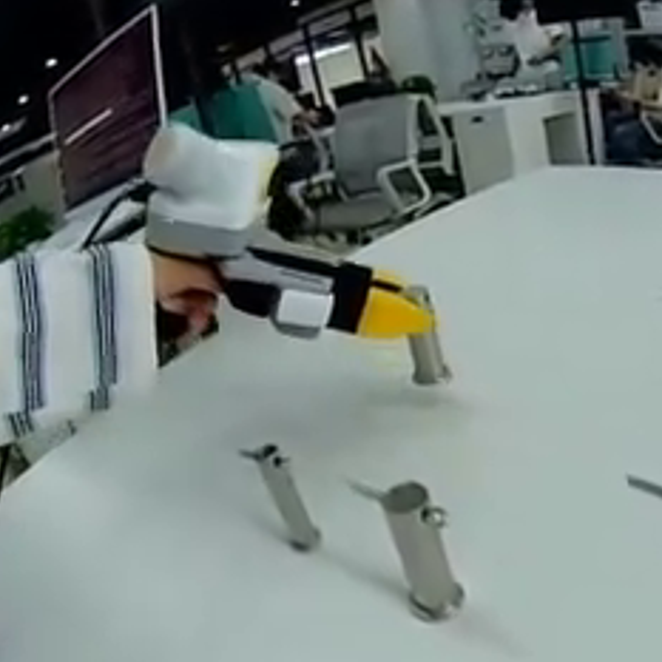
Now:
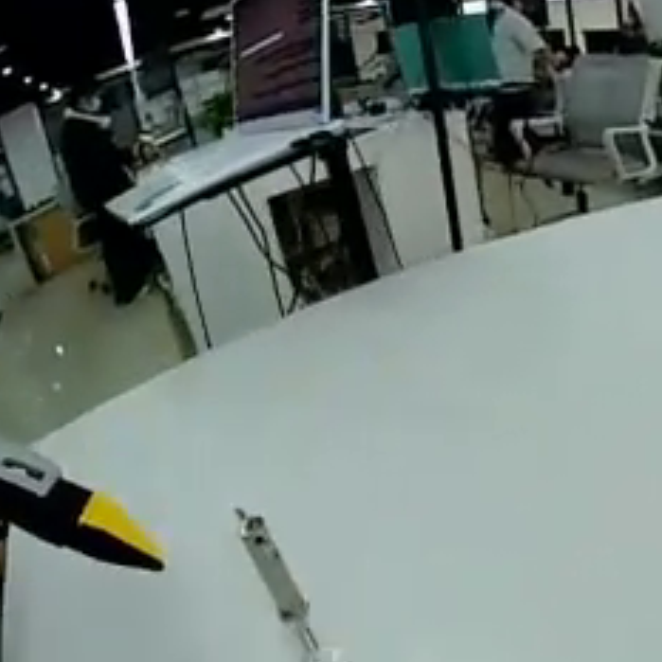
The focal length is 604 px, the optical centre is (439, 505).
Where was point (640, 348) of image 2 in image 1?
[501, 296]
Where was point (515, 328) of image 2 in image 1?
hidden
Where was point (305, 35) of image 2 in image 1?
[136, 105]
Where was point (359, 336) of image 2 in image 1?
[249, 353]
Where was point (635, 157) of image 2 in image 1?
[409, 191]
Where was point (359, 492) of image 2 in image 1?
[317, 447]
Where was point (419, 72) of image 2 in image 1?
hidden
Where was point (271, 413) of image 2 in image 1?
[196, 426]
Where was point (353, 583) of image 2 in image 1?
[351, 504]
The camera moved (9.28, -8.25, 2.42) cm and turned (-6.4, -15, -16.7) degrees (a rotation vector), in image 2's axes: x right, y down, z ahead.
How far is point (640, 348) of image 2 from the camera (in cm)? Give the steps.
In image 1: (501, 296)
Lens distortion: too large to triangulate
Estimated depth ≈ 45.1 cm
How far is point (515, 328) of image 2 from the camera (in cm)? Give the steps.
In image 1: hidden, so can't triangulate
Estimated depth ≈ 50.1 cm
